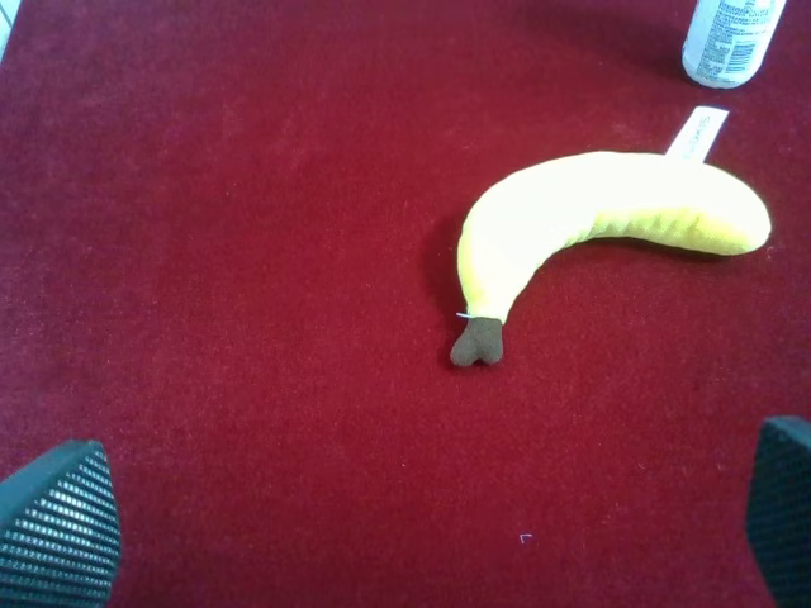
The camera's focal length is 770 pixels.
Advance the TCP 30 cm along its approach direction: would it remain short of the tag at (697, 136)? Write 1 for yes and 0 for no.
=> 1
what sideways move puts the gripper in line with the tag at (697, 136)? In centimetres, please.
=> 17.6 to the right
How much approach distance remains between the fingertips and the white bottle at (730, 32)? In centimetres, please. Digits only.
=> 38.7
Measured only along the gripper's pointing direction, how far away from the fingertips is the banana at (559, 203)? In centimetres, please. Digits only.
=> 29.7
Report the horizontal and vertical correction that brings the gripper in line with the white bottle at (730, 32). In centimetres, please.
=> 19.1 to the right and 3.7 up
